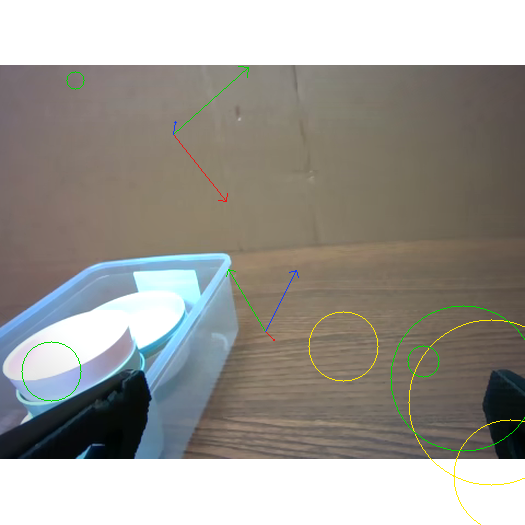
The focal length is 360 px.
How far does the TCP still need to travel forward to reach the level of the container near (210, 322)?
Approx. 9 in.
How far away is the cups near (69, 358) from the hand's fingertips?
Approx. 8 in.
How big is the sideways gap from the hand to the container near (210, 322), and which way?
Left 4 in.
